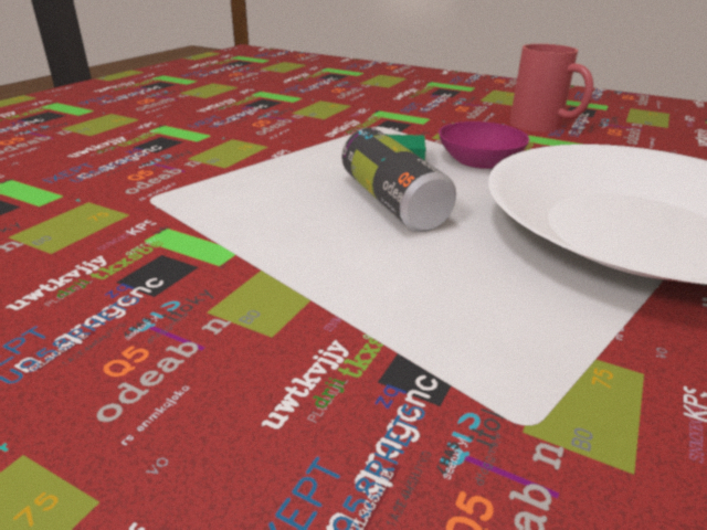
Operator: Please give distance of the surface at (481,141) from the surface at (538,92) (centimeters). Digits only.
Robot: 12.0
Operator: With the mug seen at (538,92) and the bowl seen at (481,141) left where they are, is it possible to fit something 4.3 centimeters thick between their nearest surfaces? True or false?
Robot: true
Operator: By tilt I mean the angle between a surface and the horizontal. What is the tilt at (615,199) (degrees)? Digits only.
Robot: 1
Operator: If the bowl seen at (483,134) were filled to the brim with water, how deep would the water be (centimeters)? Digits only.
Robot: 2.4
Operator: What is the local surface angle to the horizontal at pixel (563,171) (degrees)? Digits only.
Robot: 30
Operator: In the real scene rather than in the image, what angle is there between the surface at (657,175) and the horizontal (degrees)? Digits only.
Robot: 30
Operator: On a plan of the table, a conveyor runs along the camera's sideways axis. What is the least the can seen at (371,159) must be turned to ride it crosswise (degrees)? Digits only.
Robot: 24
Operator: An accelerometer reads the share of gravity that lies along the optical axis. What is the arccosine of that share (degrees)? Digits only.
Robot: 58
